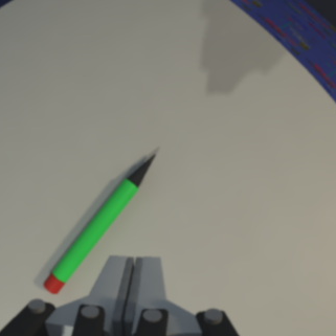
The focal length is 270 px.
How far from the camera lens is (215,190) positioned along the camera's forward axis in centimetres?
23.2

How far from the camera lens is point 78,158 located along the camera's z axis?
23.4 centimetres

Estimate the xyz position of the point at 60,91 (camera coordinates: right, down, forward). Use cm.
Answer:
(-11.0, -7.9, 25.3)

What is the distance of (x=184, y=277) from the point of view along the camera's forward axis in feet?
0.69

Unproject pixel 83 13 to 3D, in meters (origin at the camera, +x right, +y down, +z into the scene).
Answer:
(-0.104, -0.194, 0.287)

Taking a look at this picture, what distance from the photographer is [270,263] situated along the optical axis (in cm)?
21.6

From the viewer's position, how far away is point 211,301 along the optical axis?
0.20 m

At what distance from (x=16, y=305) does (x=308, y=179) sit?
11.84 inches

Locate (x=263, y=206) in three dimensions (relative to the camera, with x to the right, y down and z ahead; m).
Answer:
(0.086, 0.034, 0.230)

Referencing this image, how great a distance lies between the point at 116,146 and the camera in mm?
239

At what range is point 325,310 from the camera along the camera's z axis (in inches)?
8.02

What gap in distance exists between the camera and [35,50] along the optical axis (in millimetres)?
269

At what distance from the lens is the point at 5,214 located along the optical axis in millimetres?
216
